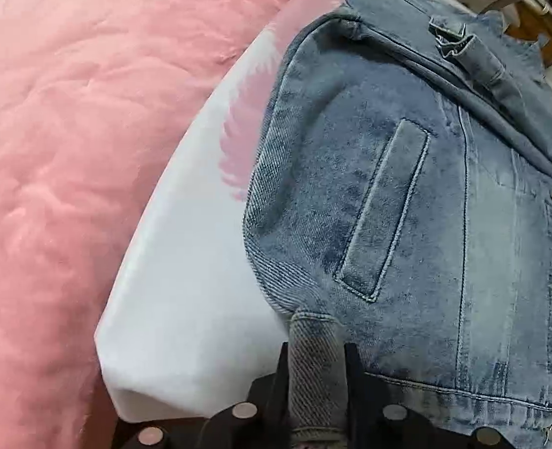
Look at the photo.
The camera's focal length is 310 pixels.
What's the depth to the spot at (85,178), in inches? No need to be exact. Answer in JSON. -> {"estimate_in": 11}
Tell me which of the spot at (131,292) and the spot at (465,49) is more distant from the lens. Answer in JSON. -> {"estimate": "spot at (465,49)"}
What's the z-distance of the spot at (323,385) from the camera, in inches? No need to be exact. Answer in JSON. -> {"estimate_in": 3}
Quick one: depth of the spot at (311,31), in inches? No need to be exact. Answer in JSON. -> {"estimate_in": 7}
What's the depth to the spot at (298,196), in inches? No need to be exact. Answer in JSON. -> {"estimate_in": 6}
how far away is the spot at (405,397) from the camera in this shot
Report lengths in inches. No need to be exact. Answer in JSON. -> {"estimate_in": 5}
